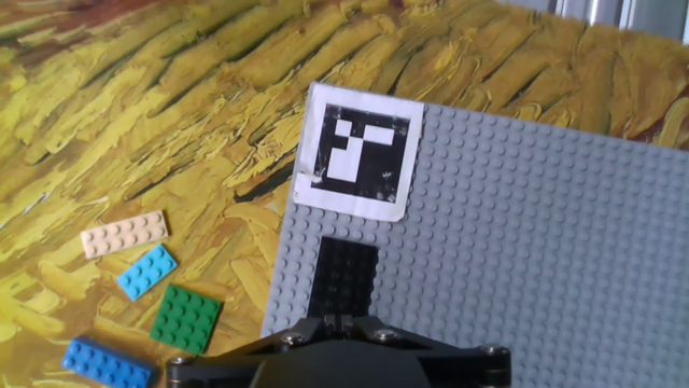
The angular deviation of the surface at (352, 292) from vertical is 89 deg.
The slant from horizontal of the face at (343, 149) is 1 deg.
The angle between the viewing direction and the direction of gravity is 2 deg.
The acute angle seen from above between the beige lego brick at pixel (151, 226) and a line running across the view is 16 deg.
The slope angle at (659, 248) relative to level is 1 deg.
